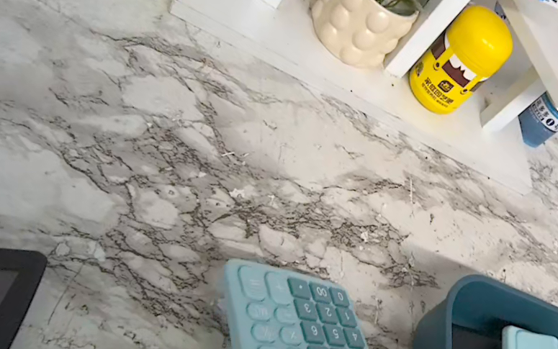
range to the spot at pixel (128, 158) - 0.393 m.
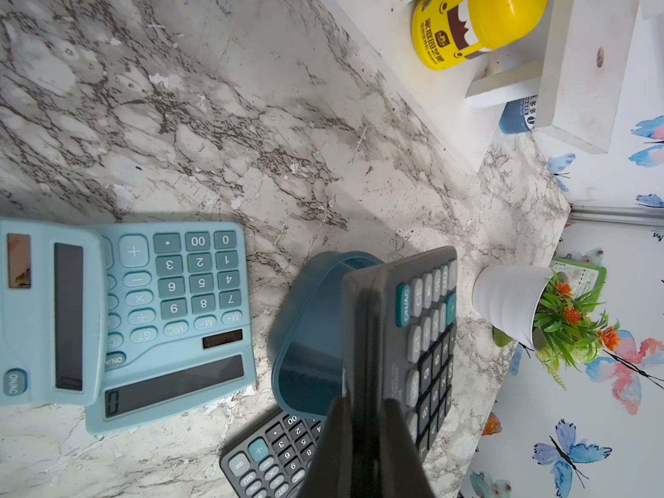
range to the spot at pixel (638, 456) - 0.446 m.
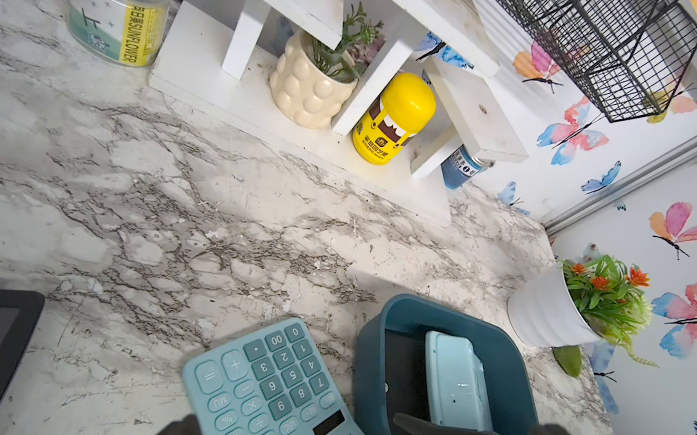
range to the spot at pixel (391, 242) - 0.508 m.
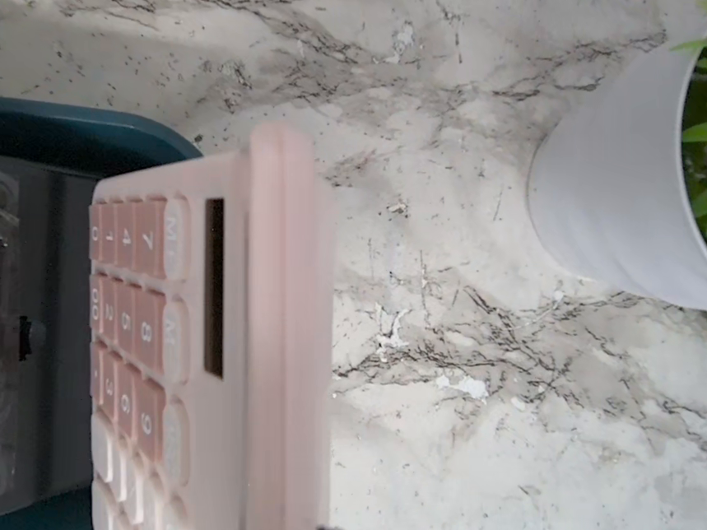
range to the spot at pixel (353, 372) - 0.306 m.
